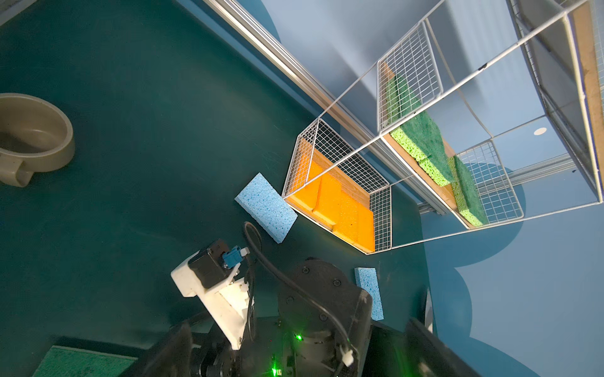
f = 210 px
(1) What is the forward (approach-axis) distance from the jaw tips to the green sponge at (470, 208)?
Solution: around 248 mm
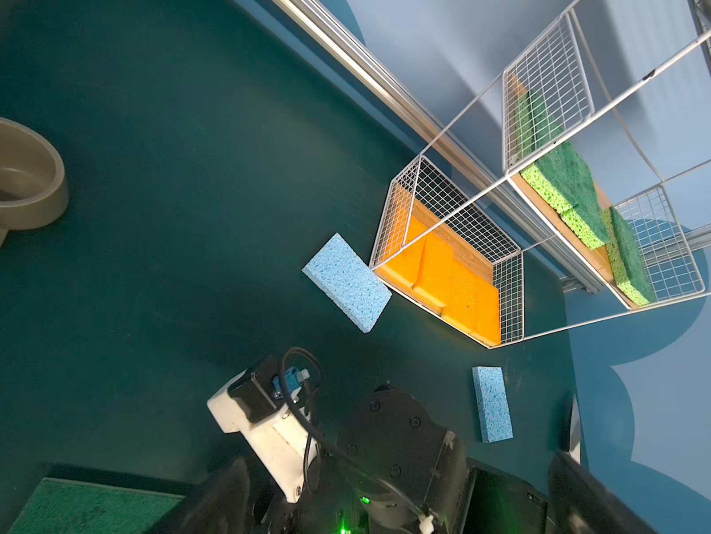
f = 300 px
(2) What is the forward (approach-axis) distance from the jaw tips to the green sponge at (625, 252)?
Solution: around 291 mm
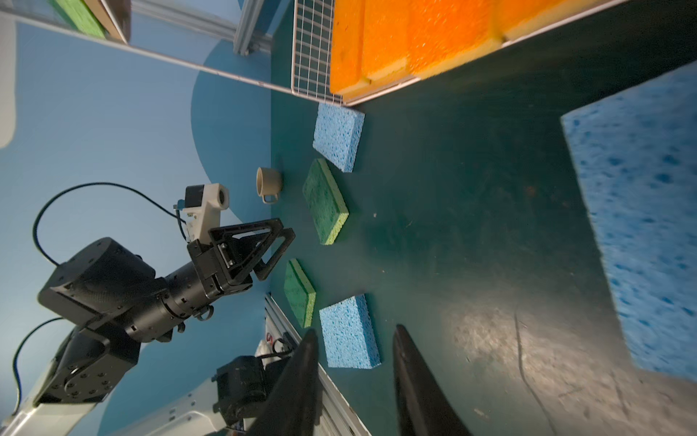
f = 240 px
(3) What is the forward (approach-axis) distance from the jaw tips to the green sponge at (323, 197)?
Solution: around 296 mm
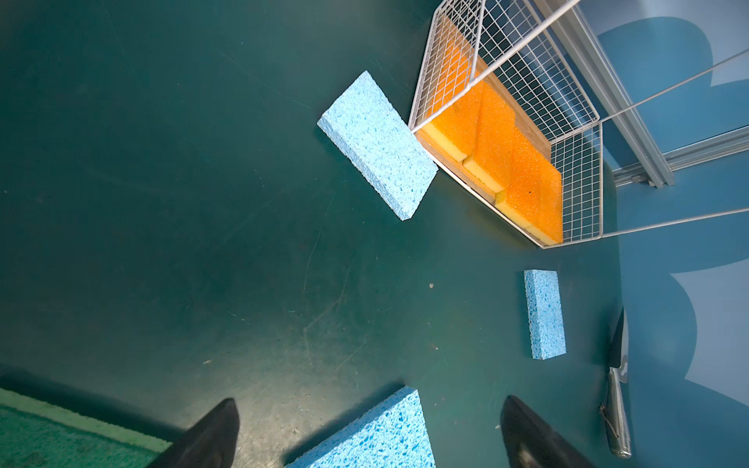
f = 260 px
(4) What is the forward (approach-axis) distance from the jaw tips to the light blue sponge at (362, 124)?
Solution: around 196 mm
